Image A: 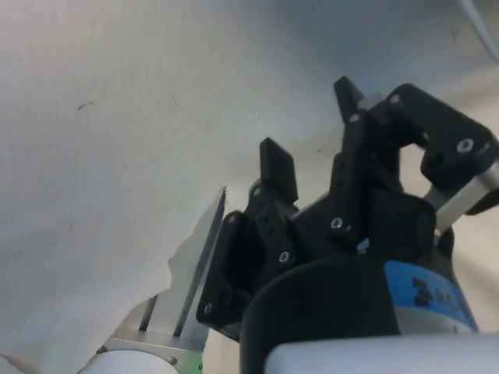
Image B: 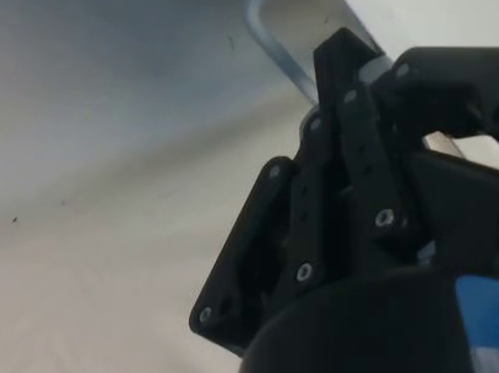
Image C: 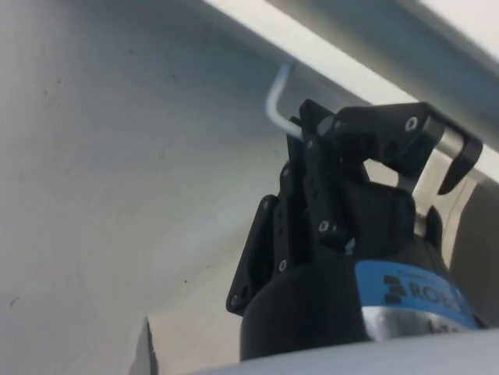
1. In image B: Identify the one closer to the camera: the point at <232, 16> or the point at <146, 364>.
the point at <232, 16>
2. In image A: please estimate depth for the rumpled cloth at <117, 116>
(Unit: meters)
approx. 0.438 m
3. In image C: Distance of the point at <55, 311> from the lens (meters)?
approx. 0.565 m
